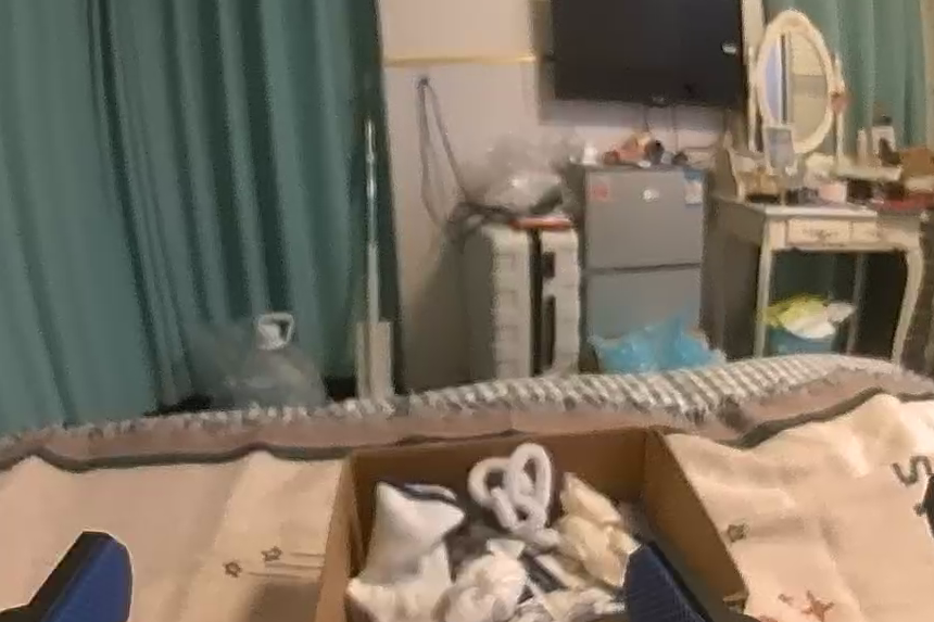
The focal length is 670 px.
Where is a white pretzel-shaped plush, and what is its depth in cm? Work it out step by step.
Position in the image: (514, 491)
Edge pixels: (468, 484), (551, 494)
Size in pixels = √((551 - 468)² + (494 - 484)²) = 84 px
Real size ≈ 5.4 cm
Depth = focal length × real size / size in pixels = 670 × 5.4 / 84 = 43.1 cm
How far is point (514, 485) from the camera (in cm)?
40.6
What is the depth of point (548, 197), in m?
1.828
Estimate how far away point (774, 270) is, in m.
1.972
